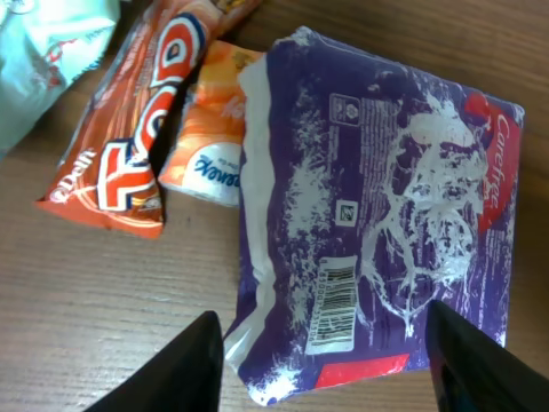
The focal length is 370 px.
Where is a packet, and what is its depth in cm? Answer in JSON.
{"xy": [199, 173], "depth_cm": 15.9}
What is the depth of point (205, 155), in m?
0.16
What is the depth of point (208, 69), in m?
0.17
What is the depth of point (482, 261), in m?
0.16
